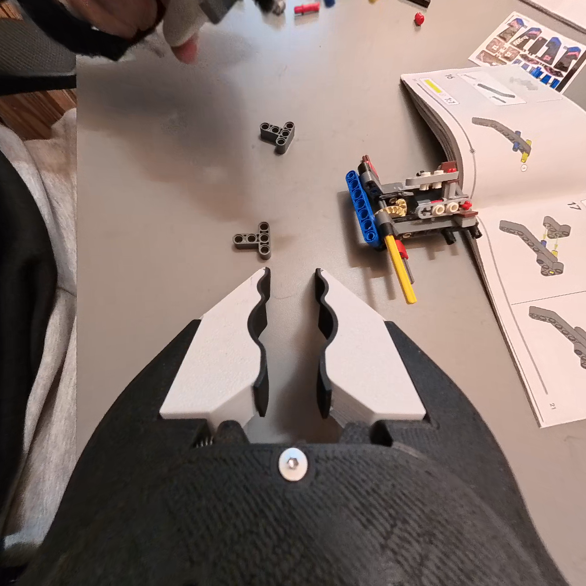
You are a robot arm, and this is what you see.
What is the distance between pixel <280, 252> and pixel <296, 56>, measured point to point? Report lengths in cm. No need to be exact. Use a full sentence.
The Euclidean distance from pixel <280, 252> to pixel <296, 56> measures 18 cm.
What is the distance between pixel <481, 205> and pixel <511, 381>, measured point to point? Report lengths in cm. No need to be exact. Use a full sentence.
The Euclidean distance from pixel <481, 205> to pixel <511, 381> measures 11 cm.
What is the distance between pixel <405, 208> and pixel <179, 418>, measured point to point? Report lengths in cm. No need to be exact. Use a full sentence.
The Euclidean distance from pixel <405, 208> to pixel <179, 418> measures 16 cm.
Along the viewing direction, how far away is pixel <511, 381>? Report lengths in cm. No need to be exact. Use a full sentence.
Pixel <511, 381> sits 14 cm from the camera.
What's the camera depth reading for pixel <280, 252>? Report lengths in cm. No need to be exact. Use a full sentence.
The depth at pixel <280, 252> is 16 cm.
